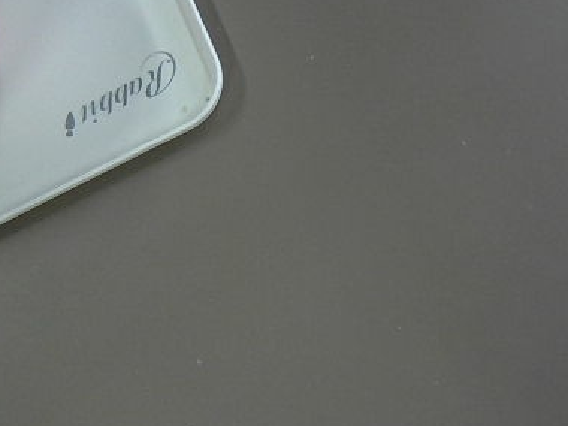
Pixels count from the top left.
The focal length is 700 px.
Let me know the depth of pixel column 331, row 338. The estimated depth of pixel column 331, row 338 from the camera is 41.0 centimeters.
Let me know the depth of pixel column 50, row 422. The estimated depth of pixel column 50, row 422 from the camera is 45.1 centimeters.
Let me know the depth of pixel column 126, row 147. The estimated depth of pixel column 126, row 147 from the camera is 43.9 centimeters.
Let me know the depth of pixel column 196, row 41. The estimated depth of pixel column 196, row 41 from the camera is 42.9 centimeters.
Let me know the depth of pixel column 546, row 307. The estimated depth of pixel column 546, row 307 from the camera is 38.1 centimeters.
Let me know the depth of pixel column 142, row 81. The estimated depth of pixel column 142, row 81 from the camera is 43.8 centimeters.
